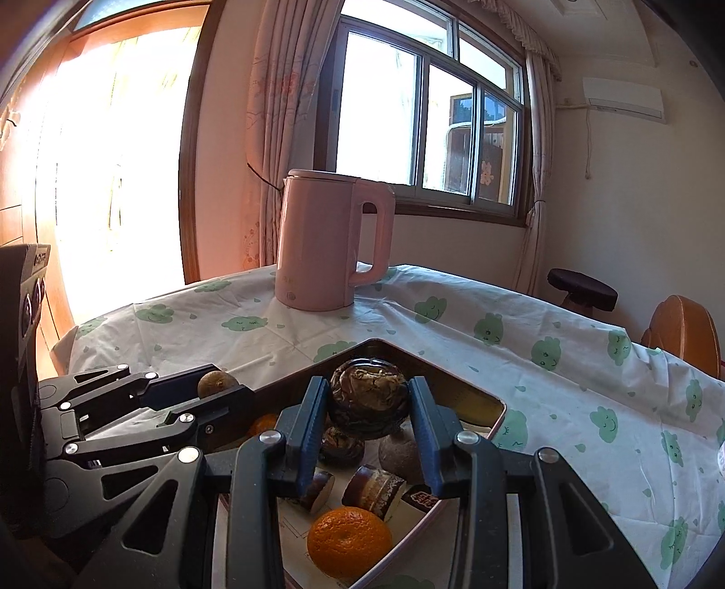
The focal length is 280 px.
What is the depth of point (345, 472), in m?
0.180
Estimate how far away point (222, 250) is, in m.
0.969
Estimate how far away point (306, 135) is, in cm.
92.5
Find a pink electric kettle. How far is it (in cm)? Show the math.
Pixel: (330, 239)
Endpoints: (278, 237), (391, 248)
Size in pixels = √((391 - 278)² + (248 - 237)²) = 114 px
Actual size ≈ 17.8 cm
Depth = focal length × actual size / size in pixels = 280 × 17.8 / 114 = 43.7 cm
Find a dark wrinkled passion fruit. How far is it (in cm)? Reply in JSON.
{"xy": [368, 399], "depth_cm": 10.5}
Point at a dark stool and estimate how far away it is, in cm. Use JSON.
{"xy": [582, 282], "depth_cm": 151.6}
